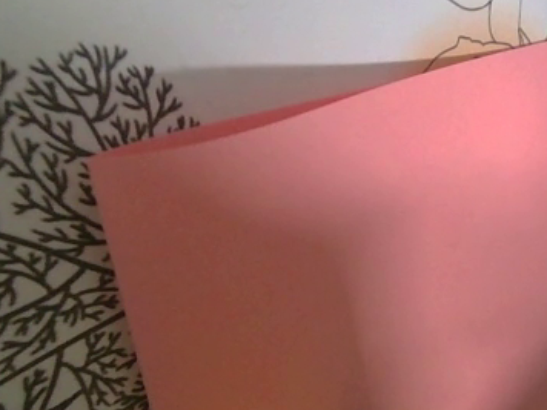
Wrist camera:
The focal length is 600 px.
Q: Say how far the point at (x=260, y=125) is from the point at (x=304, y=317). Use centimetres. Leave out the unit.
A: 2.6
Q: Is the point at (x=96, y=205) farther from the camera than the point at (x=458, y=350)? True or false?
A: False
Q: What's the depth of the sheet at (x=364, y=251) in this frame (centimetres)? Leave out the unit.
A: 8.3
